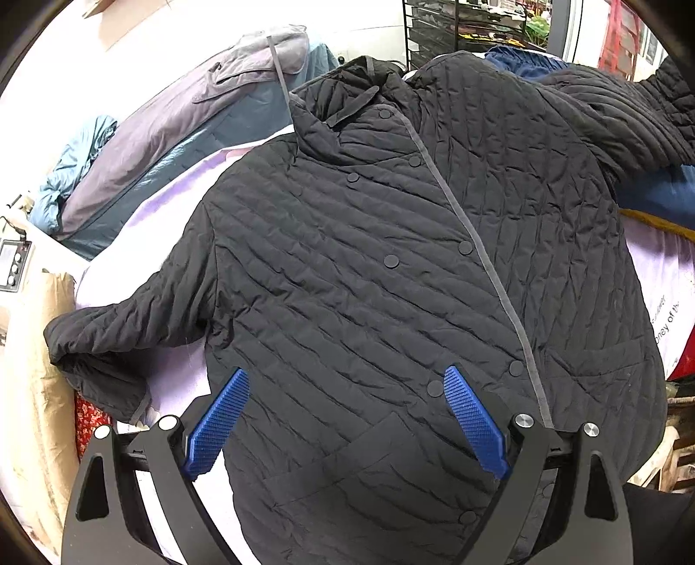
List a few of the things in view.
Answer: Black quilted jacket, lilac fabric, gripper fingers with blue pads, black rack
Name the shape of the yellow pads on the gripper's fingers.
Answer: The pads are blue, not yellow; they're roughly rectangular.
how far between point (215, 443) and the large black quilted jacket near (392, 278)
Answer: 7.9 inches.
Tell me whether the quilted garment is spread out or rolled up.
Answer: Spread out
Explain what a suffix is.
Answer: A suffix is a group of letters added to the end of a word to change its meaning or form.
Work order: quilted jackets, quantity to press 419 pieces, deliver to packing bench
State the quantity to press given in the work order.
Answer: The quantity to press is 419 pieces.
